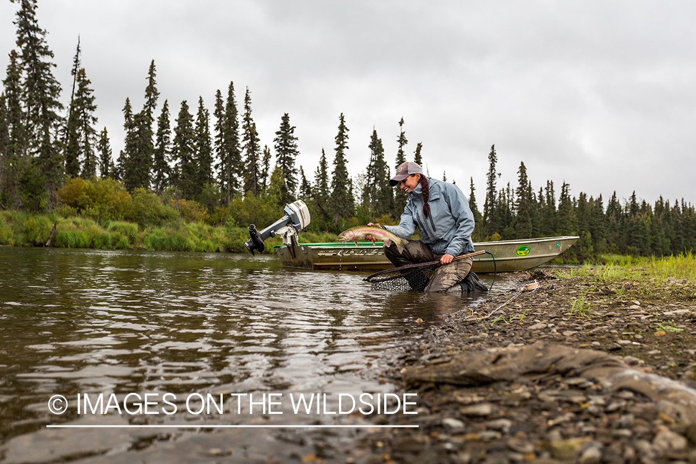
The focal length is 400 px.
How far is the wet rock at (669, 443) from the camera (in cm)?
140.4
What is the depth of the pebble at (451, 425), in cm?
179.0
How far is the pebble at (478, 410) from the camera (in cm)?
187.7
